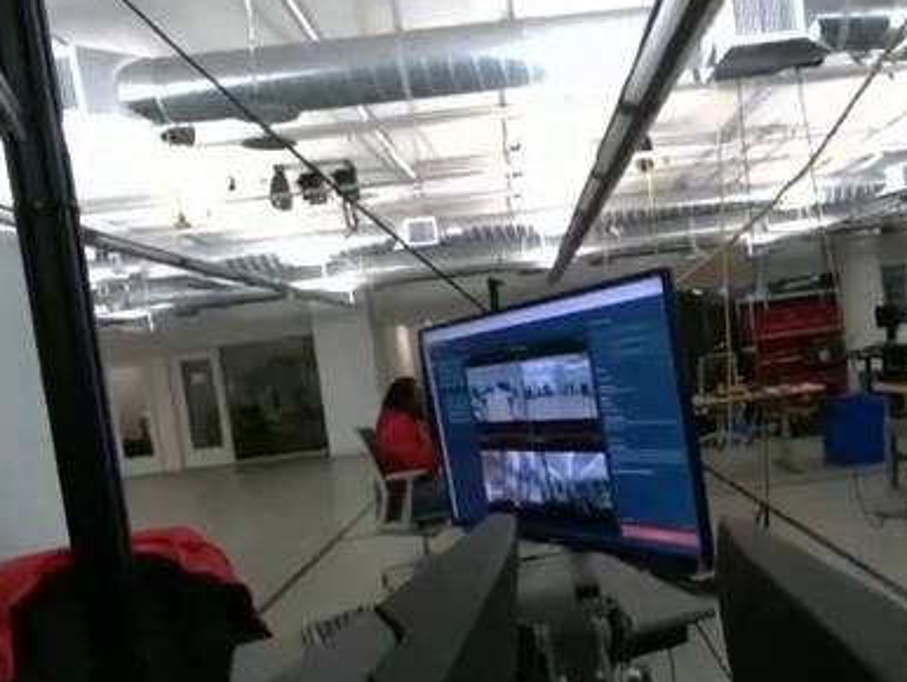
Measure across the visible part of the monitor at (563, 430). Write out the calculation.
Actual size ≈ 41.9 cm
Edge pixels: (543, 299), (582, 548)
Apparent size = √((582 - 543)² + (548 - 299)²) = 252 px
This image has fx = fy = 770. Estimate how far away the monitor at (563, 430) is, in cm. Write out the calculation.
Depth = focal length · actual size / apparent size = 770 · 41.9 / 252 = 128.0 cm
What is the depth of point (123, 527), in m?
0.631
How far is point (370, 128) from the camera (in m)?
4.700
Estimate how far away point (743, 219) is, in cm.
604.5
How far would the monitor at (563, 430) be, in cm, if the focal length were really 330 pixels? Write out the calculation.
Depth = focal length · actual size / apparent size = 330 · 41.9 / 252 = 54.9 cm
